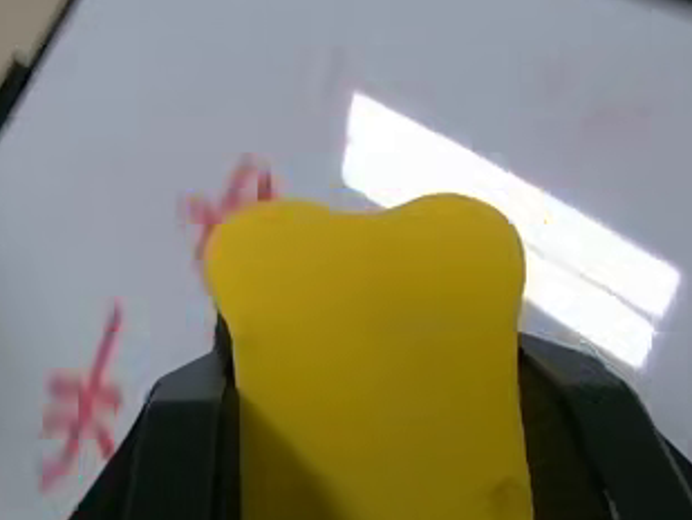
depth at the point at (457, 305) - 3.8 inches
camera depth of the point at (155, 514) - 2.6 inches
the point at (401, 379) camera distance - 3.6 inches
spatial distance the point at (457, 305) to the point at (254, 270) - 0.9 inches
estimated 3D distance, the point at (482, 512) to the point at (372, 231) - 1.3 inches
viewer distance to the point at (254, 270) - 3.9 inches
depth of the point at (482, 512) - 3.4 inches
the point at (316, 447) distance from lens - 3.5 inches
